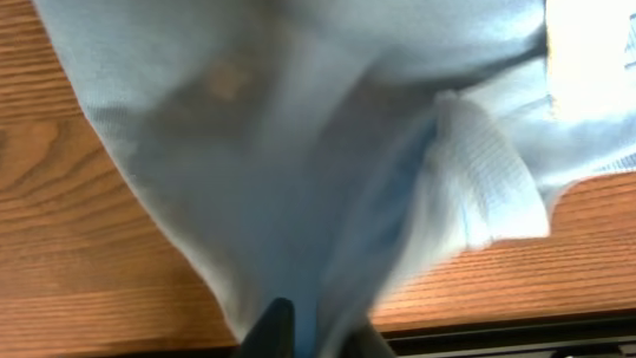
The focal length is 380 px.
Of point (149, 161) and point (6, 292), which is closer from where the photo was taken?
point (149, 161)

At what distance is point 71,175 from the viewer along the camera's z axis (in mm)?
181

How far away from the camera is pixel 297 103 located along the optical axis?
0.493 ft

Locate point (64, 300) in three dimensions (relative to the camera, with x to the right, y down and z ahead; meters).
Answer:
(-0.166, 0.080, 0.248)

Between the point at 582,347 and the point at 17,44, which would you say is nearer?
the point at 17,44

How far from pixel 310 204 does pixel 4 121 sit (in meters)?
0.136

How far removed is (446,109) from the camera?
0.150 metres

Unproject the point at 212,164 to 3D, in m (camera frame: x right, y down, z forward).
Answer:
(-0.046, -0.006, 0.168)

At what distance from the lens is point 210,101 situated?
0.491 feet

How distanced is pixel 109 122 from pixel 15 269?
0.142 meters

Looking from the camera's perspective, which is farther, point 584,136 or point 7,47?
point 584,136

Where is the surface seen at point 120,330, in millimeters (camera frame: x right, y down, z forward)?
(-142, 109, 274)

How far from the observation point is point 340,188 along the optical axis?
0.549 feet

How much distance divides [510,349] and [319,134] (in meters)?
0.227

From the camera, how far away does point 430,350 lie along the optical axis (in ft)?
0.905

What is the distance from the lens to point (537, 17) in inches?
5.14

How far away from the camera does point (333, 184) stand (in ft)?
0.549

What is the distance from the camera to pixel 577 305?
0.860 feet

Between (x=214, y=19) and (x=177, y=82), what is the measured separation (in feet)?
0.095

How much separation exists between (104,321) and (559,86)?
0.995 ft

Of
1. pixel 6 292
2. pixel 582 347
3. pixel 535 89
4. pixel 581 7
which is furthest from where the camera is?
pixel 582 347

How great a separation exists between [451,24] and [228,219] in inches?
4.88

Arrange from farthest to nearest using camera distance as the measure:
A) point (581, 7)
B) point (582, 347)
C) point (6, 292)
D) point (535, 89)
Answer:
point (582, 347) > point (6, 292) > point (535, 89) > point (581, 7)
